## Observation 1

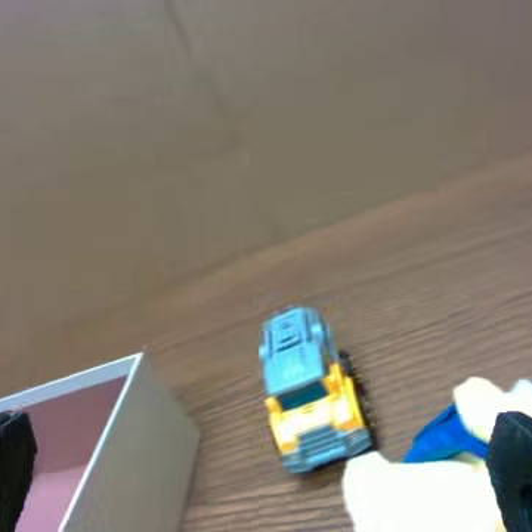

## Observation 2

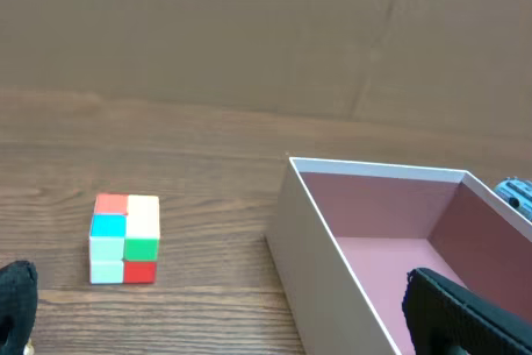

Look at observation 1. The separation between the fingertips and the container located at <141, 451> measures 9.5 in.
